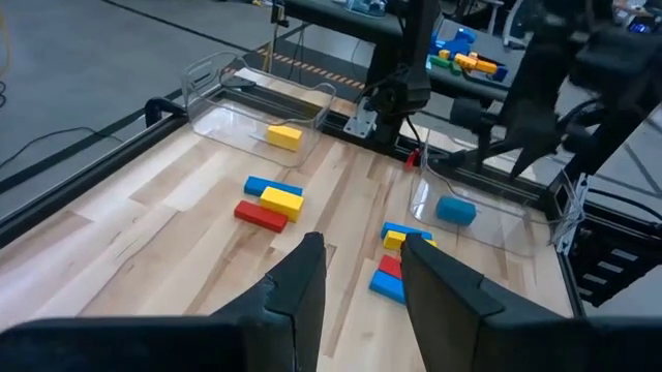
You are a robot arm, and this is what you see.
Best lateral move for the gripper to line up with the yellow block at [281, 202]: left.
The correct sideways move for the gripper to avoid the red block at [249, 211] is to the right.
